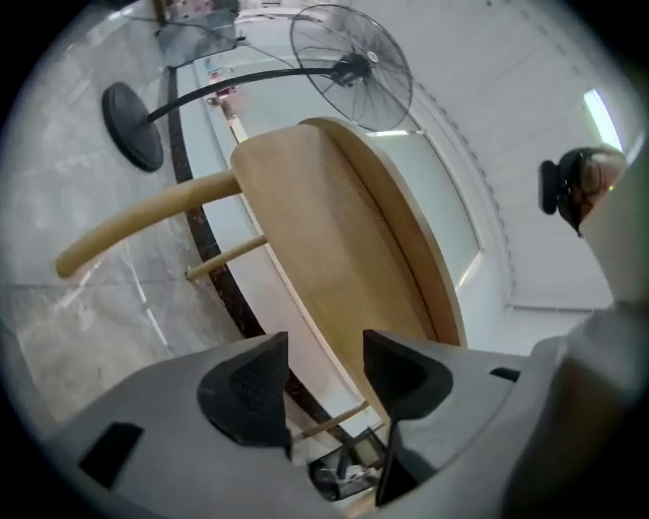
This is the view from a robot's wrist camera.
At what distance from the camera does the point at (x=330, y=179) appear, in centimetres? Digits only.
14.5

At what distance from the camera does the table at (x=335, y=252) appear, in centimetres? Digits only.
13.8

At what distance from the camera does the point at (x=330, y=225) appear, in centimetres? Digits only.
13.9

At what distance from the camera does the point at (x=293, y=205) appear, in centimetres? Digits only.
13.3

